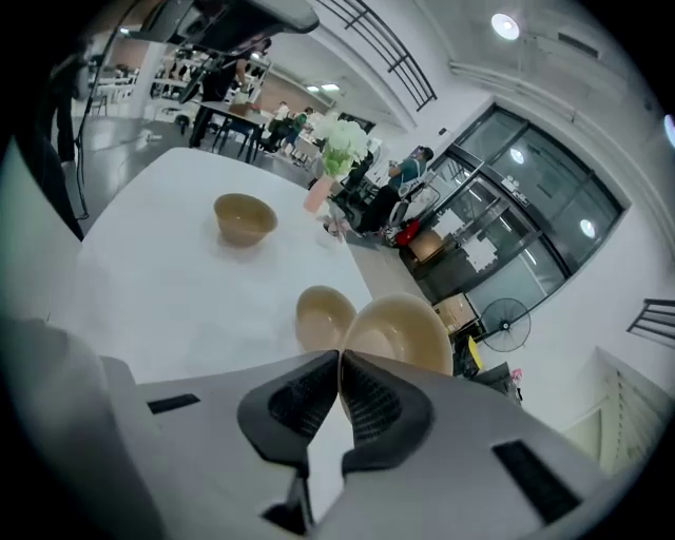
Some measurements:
Question: distance from camera to the spot at 294,242? A rough figure will do. Tell me briefly.
Answer: It's 39 centimetres away.

Question: distance from camera to the spot at 224,273? A rough figure will do. Tell me briefly.
Answer: It's 23 centimetres away.

Question: distance from camera to the spot at 272,165? A rough figure will do. Tell me briefly.
Answer: It's 288 centimetres away.

Question: distance from camera to the spot at 302,286? A rough figure will do. Tell me briefly.
Answer: It's 32 centimetres away.

Question: distance from camera to the spot at 352,189? A rough figure will do. Tell me briefly.
Answer: It's 270 centimetres away.

